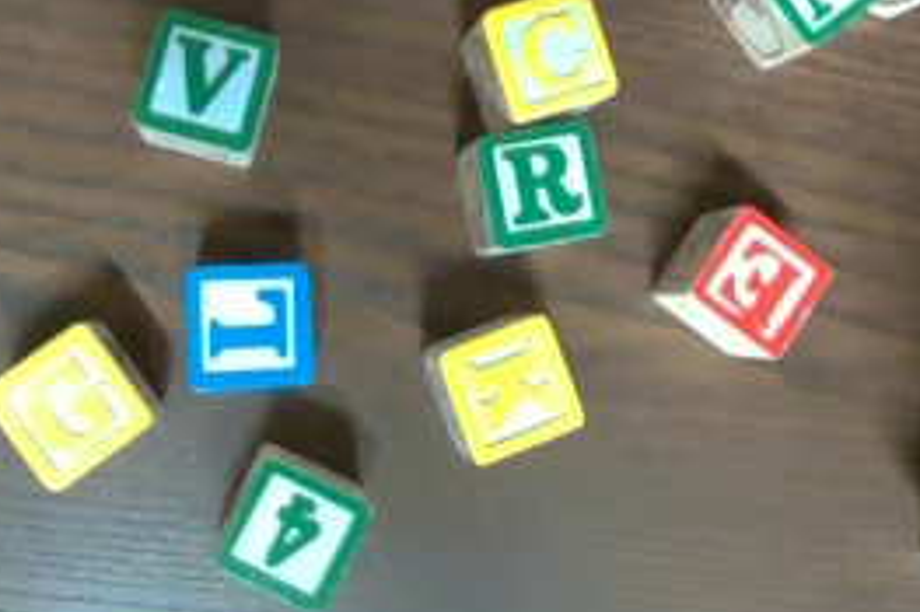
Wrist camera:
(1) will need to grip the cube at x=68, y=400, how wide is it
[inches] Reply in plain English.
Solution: The cube at x=68, y=400 is approximately 1.3 in in width.
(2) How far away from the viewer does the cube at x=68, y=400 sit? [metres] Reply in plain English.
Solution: The z-distance from the camera to the cube at x=68, y=400 is 0.271 m.
